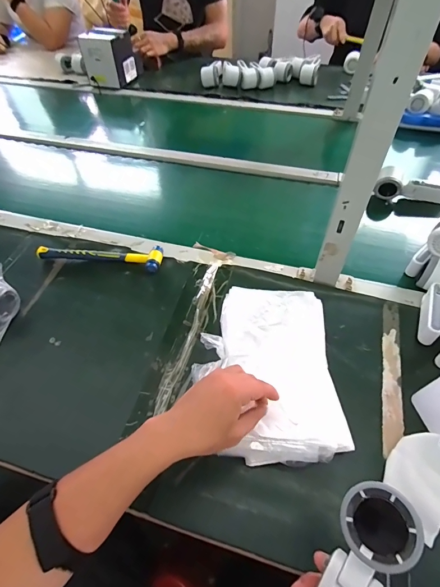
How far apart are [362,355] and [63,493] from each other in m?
0.43

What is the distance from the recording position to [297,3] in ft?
6.36

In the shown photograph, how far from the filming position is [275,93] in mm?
1189

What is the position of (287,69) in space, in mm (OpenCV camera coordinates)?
(234, -777, 1139)

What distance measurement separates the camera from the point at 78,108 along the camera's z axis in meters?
1.73

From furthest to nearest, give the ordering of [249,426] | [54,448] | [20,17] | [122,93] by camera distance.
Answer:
[20,17], [122,93], [54,448], [249,426]

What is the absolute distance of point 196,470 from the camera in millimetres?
422

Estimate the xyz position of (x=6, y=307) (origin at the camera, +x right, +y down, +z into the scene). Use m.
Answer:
(-0.359, 0.023, 0.554)

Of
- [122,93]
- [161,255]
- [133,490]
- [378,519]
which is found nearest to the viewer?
[378,519]

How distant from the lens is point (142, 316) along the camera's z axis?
57.5 cm

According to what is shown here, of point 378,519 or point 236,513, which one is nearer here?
point 378,519

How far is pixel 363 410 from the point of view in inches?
17.74

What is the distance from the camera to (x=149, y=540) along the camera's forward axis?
2.087ft

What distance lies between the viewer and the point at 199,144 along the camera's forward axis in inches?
80.44

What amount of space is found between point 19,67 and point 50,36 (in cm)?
18.9

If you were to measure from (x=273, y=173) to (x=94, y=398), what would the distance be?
2.191 feet

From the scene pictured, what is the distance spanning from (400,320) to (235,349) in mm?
291

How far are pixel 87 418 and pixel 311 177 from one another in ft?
2.35

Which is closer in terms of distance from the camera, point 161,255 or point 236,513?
point 236,513

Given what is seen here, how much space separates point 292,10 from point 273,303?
2.29 metres

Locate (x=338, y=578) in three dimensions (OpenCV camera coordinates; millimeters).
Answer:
(94, 227, 261)

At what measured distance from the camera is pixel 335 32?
1.21 m

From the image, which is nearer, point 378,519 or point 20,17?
point 378,519
